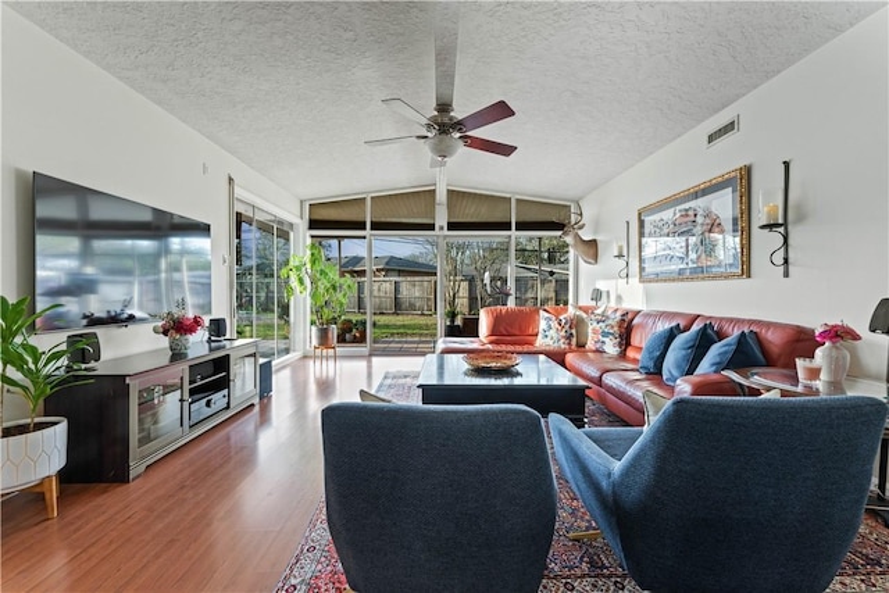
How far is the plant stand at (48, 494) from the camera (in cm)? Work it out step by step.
Opposite edges: (50, 475), (50, 519)
Real span ≈ 21.1 cm
Apparent span = 519 − 475 = 44 px
Focal length ≈ 450 px
Distance = focal length × real span ÷ apparent span = 450 × 21.1 ÷ 44 = 215.8 cm
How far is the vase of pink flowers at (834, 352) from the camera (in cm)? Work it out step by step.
Opposite edges: (838, 322), (838, 382)
Real span ≈ 29.6 cm
Apparent span = 382 − 322 = 60 px
Distance = focal length × real span ÷ apparent span = 450 × 29.6 ÷ 60 = 222.0 cm
